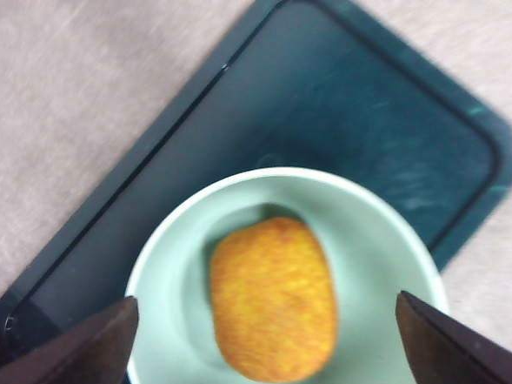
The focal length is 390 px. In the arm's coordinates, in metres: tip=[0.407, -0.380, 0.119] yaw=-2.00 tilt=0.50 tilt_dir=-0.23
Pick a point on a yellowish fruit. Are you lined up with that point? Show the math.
Yellowish fruit: at (273, 300)
Going straight down, the gripper lands at: (281, 294)
Offset right in the image ≈ -0.003 m
Offset up in the image ≈ -0.003 m
Image right, in the arm's axes = (cos(yaw), sin(yaw)) = (cos(-2.00), sin(-2.00)) = (-0.416, -0.909)
Image up, in the arm's axes = (-sin(yaw), cos(yaw)) = (0.909, -0.416)
Move = offset right · image right + offset up · image up = -0.003 · (-0.416, -0.909) + (-0.003) · (0.909, -0.416) = (-0.001, 0.004) m
Goal = tip + move = (0.407, -0.380) + (-0.001, 0.004) = (0.406, -0.376) m
Distance to move = √((-0.001)² + 0.004²) = 0.004 m
Lined up (within 0.02 m)? 0.004 < 0.02, so yes
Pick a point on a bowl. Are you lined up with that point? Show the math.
Bowl: at (375, 261)
Going straight down, the gripper lands at: (281, 294)
Offset right in the image ≈ 0.040 m
Offset up in the image ≈ 0.013 m
Image right, in the arm's axes = (cos(yaw), sin(yaw)) = (cos(-2.00), sin(-2.00)) = (-0.416, -0.909)
Image up, in the arm's axes = (-sin(yaw), cos(yaw)) = (0.909, -0.416)
Move = offset right · image right + offset up · image up = 0.040 · (-0.416, -0.909) + 0.013 · (0.909, -0.416) = (-0.005, -0.042) m
Goal = tip + move = (0.407, -0.380) + (-0.005, -0.042) = (0.402, -0.422) m
Distance to move = √((-0.005)² + (-0.042)²) = 0.042 m
Lined up (within 0.02 m)? 0.042 ≥ 0.02, so no
